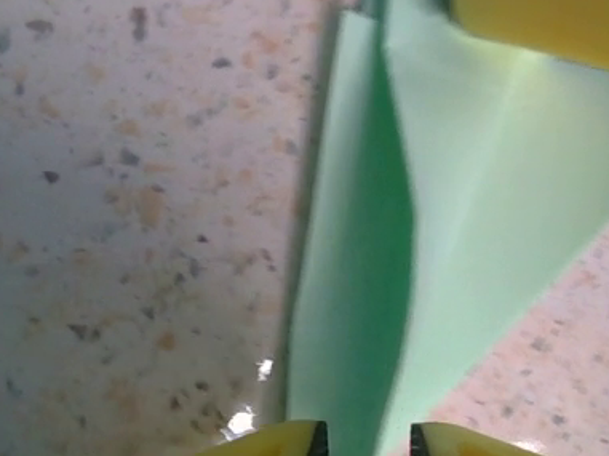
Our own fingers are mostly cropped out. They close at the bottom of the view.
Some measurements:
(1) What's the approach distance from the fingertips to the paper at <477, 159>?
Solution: 2.1 inches forward.
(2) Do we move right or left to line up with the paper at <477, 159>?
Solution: Right, that's it.
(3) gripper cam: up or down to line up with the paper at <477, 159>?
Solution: I'd say up.
